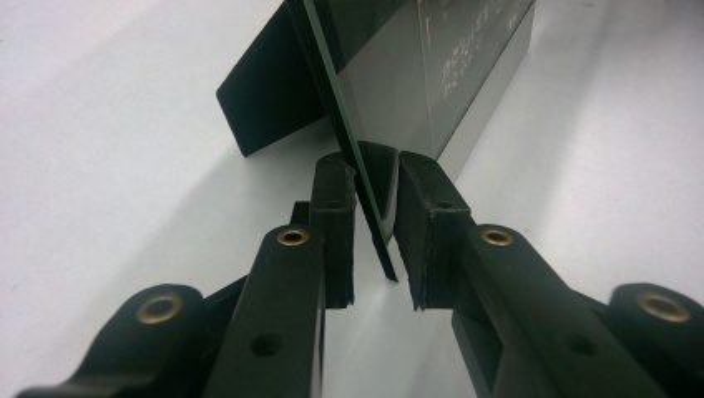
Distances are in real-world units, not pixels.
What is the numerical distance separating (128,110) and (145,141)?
28 millimetres

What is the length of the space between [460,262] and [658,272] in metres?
0.11

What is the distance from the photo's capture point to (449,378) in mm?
120

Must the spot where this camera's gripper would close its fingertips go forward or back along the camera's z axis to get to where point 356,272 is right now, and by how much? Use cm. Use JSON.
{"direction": "forward", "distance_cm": 3.3}

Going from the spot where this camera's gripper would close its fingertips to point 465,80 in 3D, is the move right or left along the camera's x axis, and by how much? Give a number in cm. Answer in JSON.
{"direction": "right", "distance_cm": 3.8}

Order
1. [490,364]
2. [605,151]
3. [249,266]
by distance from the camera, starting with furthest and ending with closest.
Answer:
[605,151]
[249,266]
[490,364]

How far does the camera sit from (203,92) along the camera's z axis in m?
0.20

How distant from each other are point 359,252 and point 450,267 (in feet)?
0.22

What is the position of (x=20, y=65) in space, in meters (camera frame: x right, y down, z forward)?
(-0.201, -0.081, 0.217)

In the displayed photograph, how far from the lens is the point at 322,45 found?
72 mm

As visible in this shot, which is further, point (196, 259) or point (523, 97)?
point (523, 97)

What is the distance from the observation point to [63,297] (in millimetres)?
140

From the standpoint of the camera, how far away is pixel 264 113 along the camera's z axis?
163 millimetres

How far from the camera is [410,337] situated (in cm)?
12.7

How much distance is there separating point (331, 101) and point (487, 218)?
0.322 ft

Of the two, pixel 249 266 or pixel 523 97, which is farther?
pixel 523 97

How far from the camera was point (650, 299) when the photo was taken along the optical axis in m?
0.06

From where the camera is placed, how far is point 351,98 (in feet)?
0.27

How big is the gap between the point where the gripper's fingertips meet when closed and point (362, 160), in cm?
1.7

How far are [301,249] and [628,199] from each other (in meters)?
0.15

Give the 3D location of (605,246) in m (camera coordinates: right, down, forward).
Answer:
(0.100, 0.019, 0.142)

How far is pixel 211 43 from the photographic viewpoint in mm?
221

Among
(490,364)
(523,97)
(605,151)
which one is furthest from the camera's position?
(523,97)

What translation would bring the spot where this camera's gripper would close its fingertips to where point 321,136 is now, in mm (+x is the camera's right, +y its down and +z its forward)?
(-20, -26, 71)

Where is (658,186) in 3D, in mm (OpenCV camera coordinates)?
(133, -6, 155)

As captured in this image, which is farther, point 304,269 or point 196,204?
point 196,204

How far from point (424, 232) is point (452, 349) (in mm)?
64
